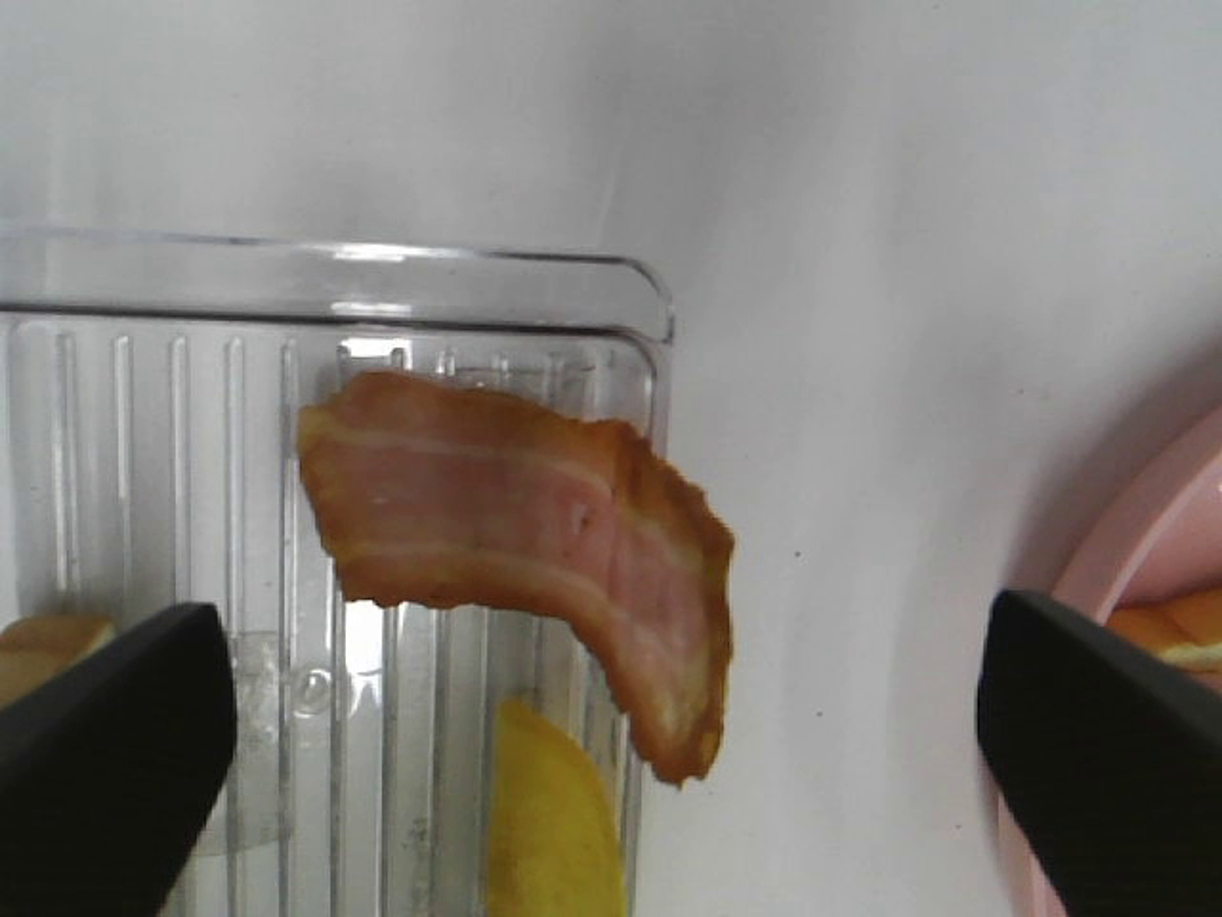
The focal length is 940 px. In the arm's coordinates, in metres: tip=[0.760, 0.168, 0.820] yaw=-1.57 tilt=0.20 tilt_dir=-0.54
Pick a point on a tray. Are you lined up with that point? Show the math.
Tray: at (167, 354)
Spot straight below the gripper: (566, 509)
Offset right in the picture ≈ -0.081 m
Offset up in the picture ≈ 0.028 m
Picture right, in the arm's axes = (cos(yaw), sin(yaw)) = (cos(-1.57), sin(-1.57)) = (0.001, -1.000)
Picture up, in the arm's axes = (-sin(yaw), cos(yaw)) = (1.000, 0.001)
Move = offset right × picture right + offset up × picture up = -0.081 × (0.001, -1.000) + 0.028 × (1.000, 0.001) = (0.028, 0.081) m
Goal = tip + move = (0.760, 0.168) + (0.028, 0.081) = (0.788, 0.249) m
Distance to move = √(0.028² + 0.081²) = 0.086 m
Lined up (within 0.02 m)? 0.086 ≥ 0.02, so no
